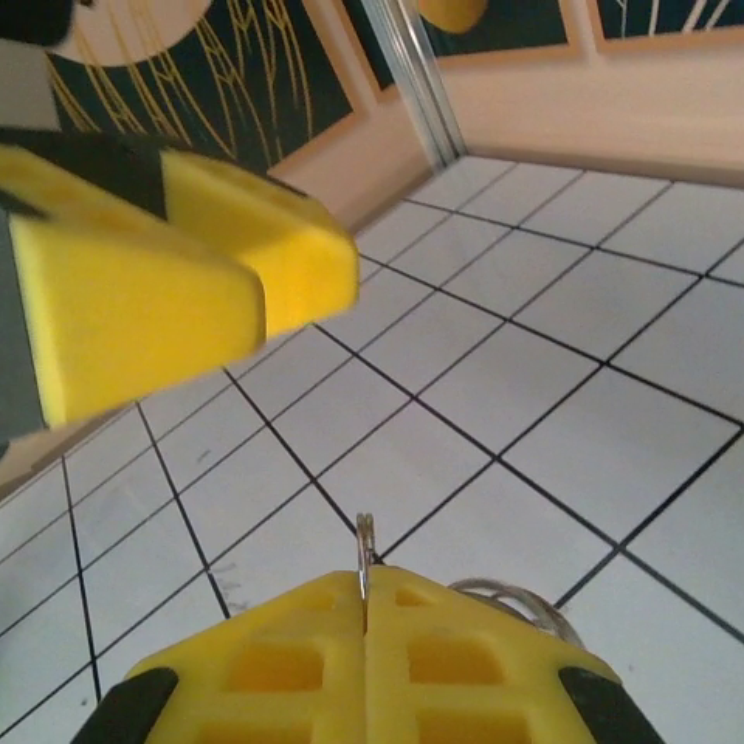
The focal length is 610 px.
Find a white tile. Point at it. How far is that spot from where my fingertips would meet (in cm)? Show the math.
Where the fingertips would meet: pixel (366, 604), depth ≈ 9.3 cm
White tile: pixel (623, 442), depth ≈ 36.3 cm
Forward = object depth − fingertip depth = 36.3 − 9.3 = 27.0 cm
Right of the fingertips ≈ 15.9 cm
Down from the fingertips ≈ 0.4 cm
Straight-line distance = √(forward² + right² + down²) = √(27.0² + 15.9² + 0.4²) = 31.3 cm
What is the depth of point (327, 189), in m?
0.77
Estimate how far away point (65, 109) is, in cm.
61.4
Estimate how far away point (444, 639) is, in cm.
7.0
